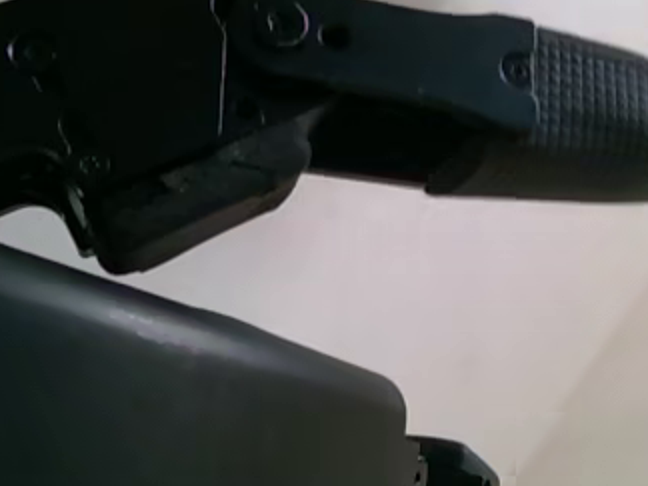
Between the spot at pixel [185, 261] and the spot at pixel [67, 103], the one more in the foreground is the spot at pixel [67, 103].
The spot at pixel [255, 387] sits 3 in from the camera.
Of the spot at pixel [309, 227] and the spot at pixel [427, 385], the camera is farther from the spot at pixel [427, 385].
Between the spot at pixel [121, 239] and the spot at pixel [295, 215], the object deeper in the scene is the spot at pixel [295, 215].
